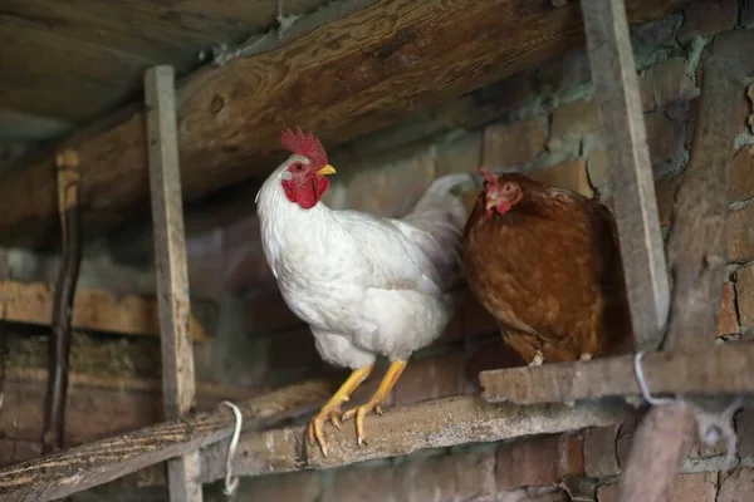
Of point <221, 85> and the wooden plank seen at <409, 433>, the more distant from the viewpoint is point <221, 85>.
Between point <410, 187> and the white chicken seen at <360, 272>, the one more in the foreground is the white chicken seen at <360, 272>.
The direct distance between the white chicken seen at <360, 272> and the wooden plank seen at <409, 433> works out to 0.29 m.
